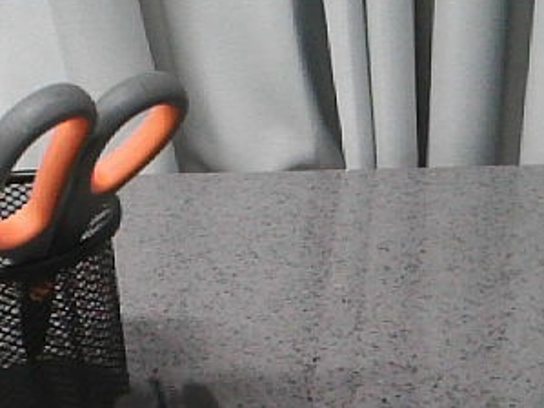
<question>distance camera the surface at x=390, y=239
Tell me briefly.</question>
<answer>The surface at x=390, y=239 lies at roughly 50.4 cm from the camera.</answer>
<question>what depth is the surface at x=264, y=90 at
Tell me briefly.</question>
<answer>The surface at x=264, y=90 appears at a camera distance of 62.0 cm.</answer>
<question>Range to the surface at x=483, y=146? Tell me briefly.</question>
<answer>From where the picture was taken, the surface at x=483, y=146 is about 61.5 cm away.</answer>
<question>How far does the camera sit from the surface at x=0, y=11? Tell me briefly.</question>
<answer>The z-distance from the camera to the surface at x=0, y=11 is 56.8 cm.</answer>
